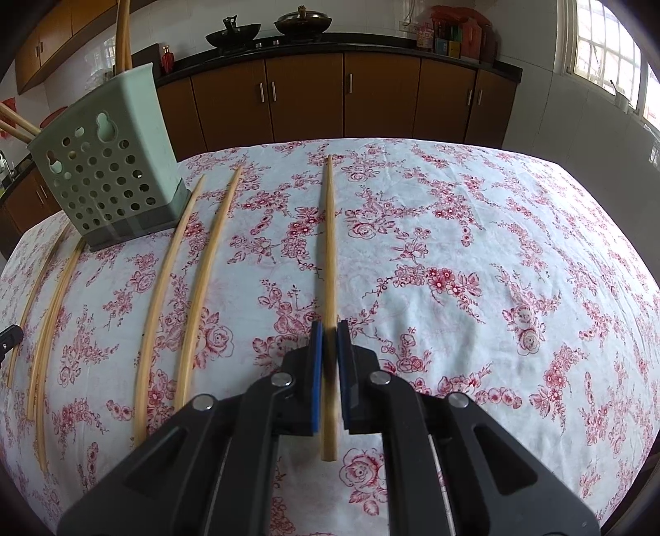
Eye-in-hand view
If I'm looking through this camera, how far away is the surface at (x=457, y=117)? Reply in plain English.
Answer:
Depth: 1.172 metres.
Which one is more in the foreground, the surface at (x=408, y=97) or the surface at (x=224, y=238)? Reply in plain English.
Answer:
The surface at (x=224, y=238) is closer to the camera.
How far does the camera sit from the surface at (x=318, y=248)? Reply in plain English.
Answer:
Close to 0.169 metres.
closer to camera: the surface at (x=371, y=118) or the surface at (x=257, y=350)? Reply in plain English.
Answer:
The surface at (x=257, y=350), I think.
Work out how far the surface at (x=324, y=158) is from the camera's viewpoint. Reply in plain English.
Answer:
Roughly 0.258 metres from the viewpoint.
Let me check the distance from the surface at (x=371, y=118) to the surface at (x=257, y=350). Reply in plain English.
Answer:
My estimate is 1.376 metres.
Estimate the real-world distance between the surface at (x=224, y=238) and the surface at (x=457, y=117). Reply in plain English.
Answer:
Best guess: 1.575 metres.
